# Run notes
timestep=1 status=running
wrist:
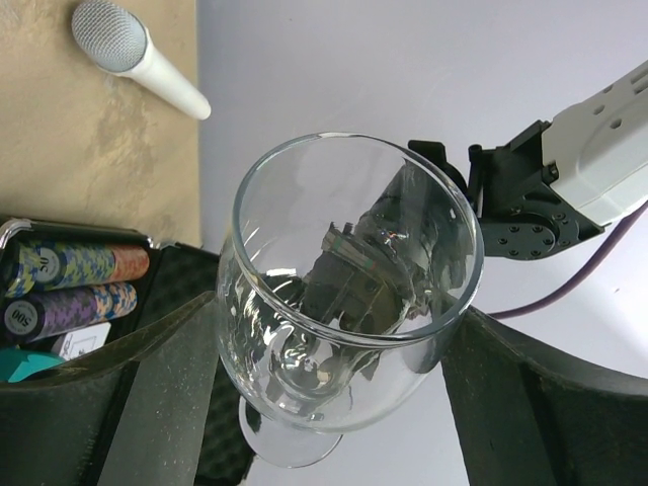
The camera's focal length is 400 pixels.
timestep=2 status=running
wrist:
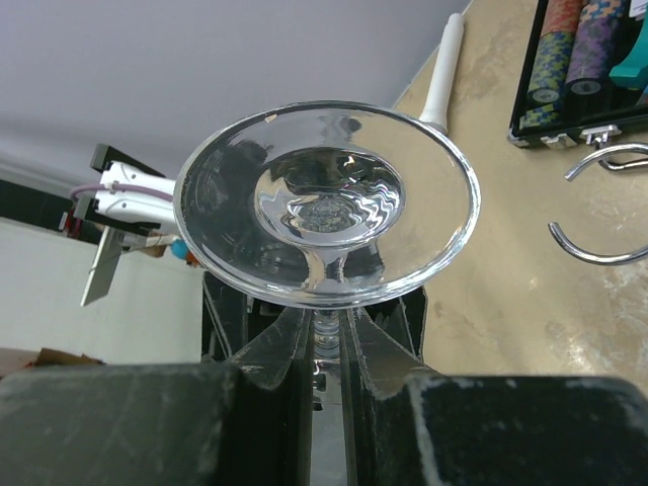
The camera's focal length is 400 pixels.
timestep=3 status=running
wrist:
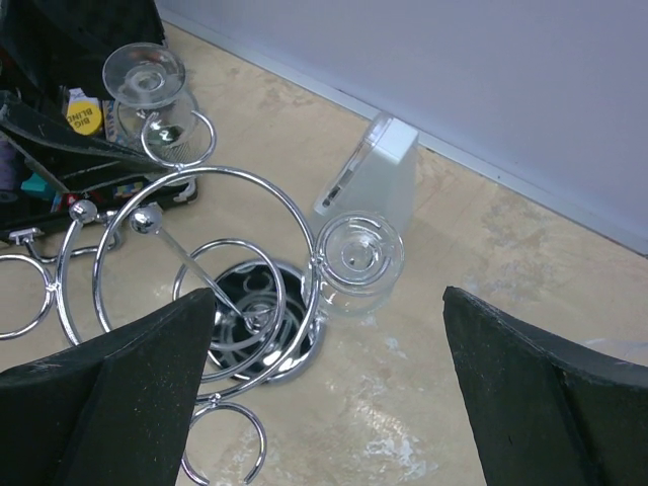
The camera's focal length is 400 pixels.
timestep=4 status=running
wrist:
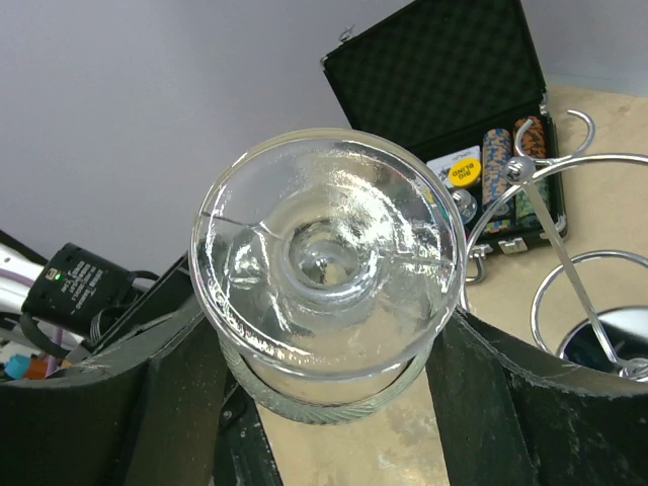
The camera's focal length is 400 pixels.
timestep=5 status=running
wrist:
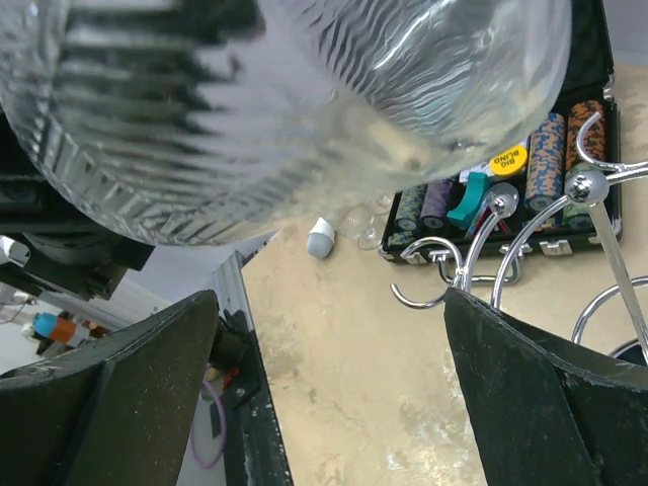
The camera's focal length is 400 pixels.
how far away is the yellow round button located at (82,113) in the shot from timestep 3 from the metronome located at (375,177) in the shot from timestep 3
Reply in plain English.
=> Roughly 405 millimetres.
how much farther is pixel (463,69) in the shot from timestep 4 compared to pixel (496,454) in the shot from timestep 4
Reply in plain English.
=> Pixel (463,69) in the shot from timestep 4 sits 500 millimetres further back.
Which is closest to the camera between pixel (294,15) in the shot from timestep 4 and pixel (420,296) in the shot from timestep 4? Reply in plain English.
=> pixel (420,296) in the shot from timestep 4
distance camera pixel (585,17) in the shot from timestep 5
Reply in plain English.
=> Roughly 464 millimetres.
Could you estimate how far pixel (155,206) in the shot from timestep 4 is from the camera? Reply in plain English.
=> Roughly 827 millimetres.
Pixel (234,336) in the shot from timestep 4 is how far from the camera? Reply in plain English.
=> That's 95 millimetres.
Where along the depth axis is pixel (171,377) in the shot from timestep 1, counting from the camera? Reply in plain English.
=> Depth: 98 millimetres.
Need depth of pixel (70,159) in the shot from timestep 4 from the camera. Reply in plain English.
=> Maybe 727 millimetres.
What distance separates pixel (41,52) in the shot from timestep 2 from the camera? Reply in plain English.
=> That's 627 millimetres.
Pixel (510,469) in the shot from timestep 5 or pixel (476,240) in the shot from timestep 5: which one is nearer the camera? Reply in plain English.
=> Going with pixel (510,469) in the shot from timestep 5.
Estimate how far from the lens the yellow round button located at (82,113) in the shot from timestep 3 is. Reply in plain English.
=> 500 millimetres.
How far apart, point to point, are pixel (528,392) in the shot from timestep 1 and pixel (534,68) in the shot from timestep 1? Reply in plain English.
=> 481 millimetres
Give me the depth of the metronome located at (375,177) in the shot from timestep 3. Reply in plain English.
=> Roughly 336 millimetres.
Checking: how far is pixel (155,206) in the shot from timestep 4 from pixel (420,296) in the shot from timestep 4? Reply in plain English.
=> ~834 millimetres
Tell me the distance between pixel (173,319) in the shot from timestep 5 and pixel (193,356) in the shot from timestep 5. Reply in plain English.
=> Best guess: 21 millimetres.
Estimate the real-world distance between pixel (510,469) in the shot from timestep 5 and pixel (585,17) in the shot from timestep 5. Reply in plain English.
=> I'd say 555 millimetres.
